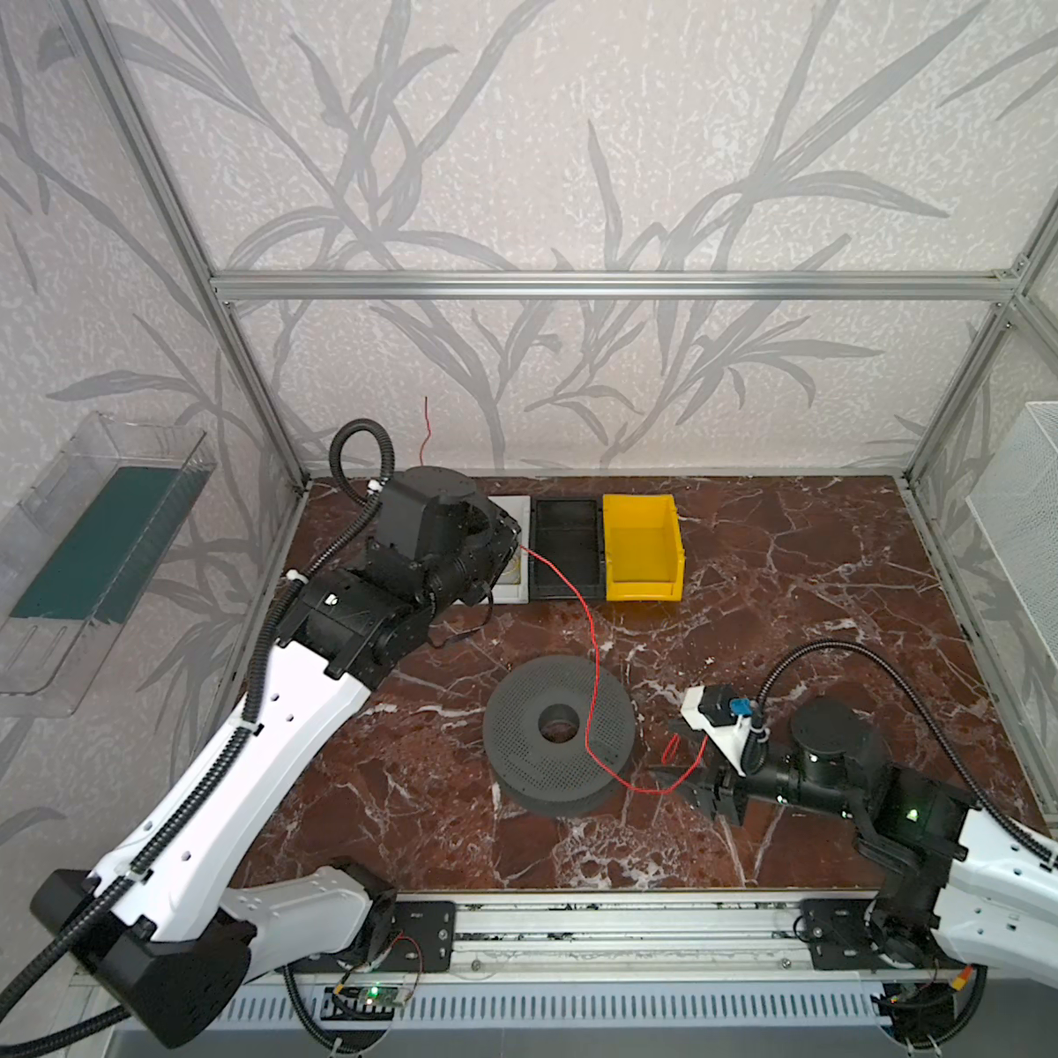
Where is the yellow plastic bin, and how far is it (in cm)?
(640, 533), 114.0 cm
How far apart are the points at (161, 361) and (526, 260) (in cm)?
52.7
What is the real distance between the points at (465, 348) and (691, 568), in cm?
52.5
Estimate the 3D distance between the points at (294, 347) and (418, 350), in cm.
20.1
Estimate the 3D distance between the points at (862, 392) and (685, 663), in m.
0.588
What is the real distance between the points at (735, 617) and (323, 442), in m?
0.817
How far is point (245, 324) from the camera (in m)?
1.024
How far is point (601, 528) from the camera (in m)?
1.064
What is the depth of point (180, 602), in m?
0.925
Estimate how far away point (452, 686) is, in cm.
95.8
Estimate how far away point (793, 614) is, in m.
1.049
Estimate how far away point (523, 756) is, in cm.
82.6
